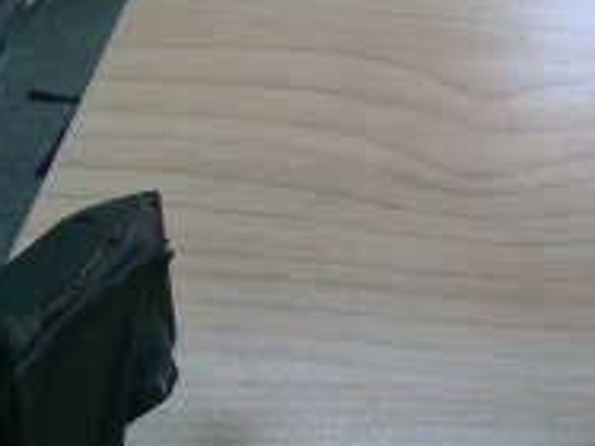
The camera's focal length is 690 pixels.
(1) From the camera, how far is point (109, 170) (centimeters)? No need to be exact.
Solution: Roughly 15 centimeters.
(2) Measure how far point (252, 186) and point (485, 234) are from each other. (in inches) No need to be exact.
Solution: Approximately 2 inches.
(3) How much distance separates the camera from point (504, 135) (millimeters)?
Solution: It's roughly 153 millimeters from the lens.
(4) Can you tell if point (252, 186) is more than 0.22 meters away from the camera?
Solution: no
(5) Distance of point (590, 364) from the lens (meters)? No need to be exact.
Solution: Depth: 0.12 meters.
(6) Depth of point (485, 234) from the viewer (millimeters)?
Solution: Somewhere near 136 millimeters.
